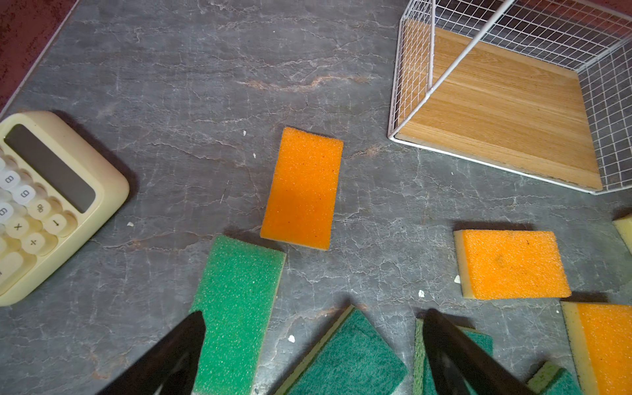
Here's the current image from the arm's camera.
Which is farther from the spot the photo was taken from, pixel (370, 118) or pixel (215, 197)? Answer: pixel (370, 118)
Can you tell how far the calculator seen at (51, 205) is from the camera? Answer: 7.6 in
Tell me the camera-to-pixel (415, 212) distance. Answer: 10.5 in
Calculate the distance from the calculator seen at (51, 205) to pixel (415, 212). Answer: 14.1 in
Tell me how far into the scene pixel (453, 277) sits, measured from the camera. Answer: 9.9 in
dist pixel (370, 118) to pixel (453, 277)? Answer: 8.0 in
